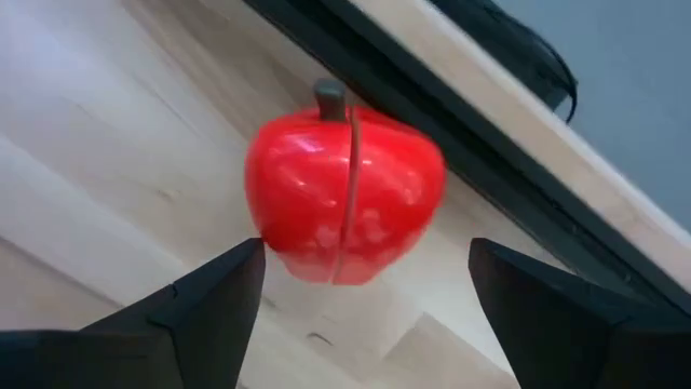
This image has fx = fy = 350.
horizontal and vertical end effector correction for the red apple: Left 0.4 in and up 0.9 in.
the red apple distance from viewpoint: 3.7 in.
